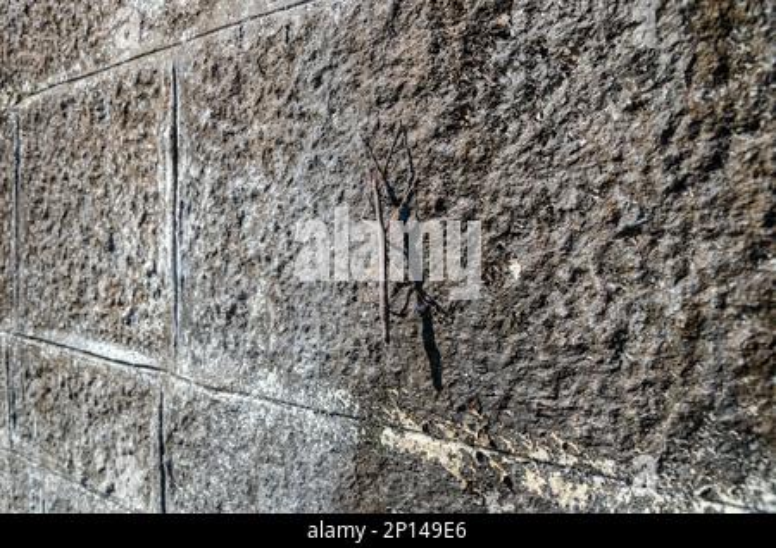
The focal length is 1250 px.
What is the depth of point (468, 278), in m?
0.700
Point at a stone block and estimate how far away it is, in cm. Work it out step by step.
Pixel: (99, 214)
Edges: (99, 80), (99, 352)
Size in the image = 352 − 80 = 272 px
Real size ≈ 20.0 cm
Depth = focal length × real size / size in the image = 1250 × 20.0 / 272 = 91.9 cm
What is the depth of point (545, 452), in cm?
67.4
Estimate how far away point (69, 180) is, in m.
0.946
